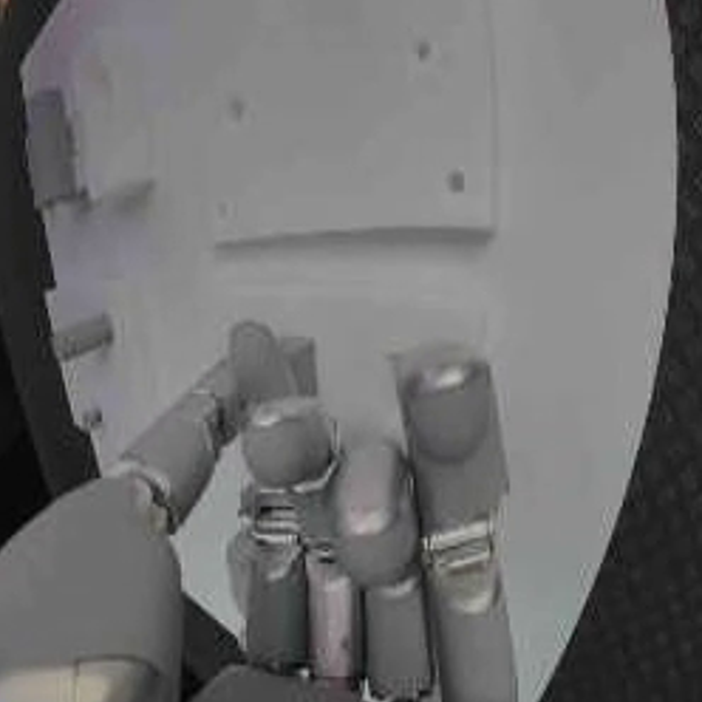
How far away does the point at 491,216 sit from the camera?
104 mm

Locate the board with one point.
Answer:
(409, 26)

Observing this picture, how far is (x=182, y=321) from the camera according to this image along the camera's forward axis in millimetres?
181

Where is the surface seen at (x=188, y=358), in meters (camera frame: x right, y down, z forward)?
(-0.083, 0.001, 0.185)

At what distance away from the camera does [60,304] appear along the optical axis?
241 millimetres

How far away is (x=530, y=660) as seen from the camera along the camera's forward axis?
131 millimetres

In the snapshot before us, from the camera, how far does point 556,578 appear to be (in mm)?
121

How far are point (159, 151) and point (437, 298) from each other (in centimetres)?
13.3

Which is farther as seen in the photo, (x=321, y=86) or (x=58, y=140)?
(x=58, y=140)

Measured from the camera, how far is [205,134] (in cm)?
14.2

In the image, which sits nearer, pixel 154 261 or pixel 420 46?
pixel 420 46

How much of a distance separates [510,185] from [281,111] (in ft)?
0.243

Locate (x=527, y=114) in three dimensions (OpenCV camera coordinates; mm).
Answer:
(50, -52, 98)

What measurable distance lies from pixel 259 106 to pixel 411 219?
0.063m

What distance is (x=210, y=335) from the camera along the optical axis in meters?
0.172

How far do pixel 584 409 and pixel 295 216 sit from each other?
10.4cm

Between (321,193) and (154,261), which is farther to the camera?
(154,261)

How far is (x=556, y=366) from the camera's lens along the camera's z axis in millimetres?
110
